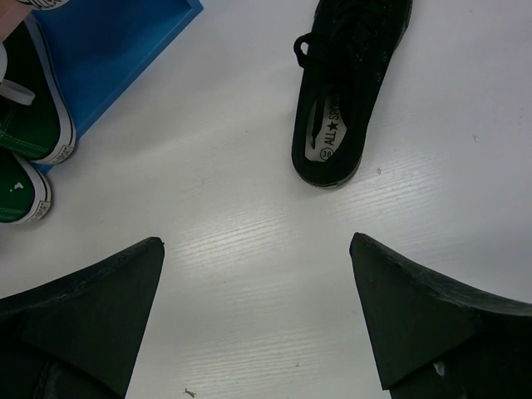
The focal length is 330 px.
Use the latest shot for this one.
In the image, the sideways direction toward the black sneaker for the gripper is right.
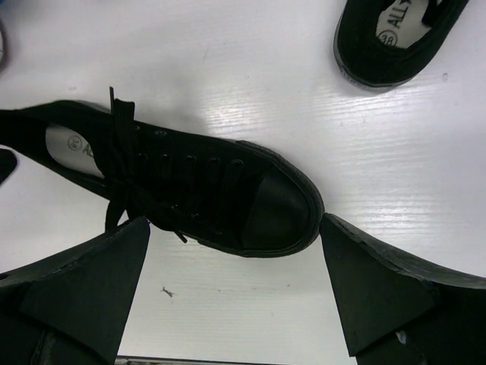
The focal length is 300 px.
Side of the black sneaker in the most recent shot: right.
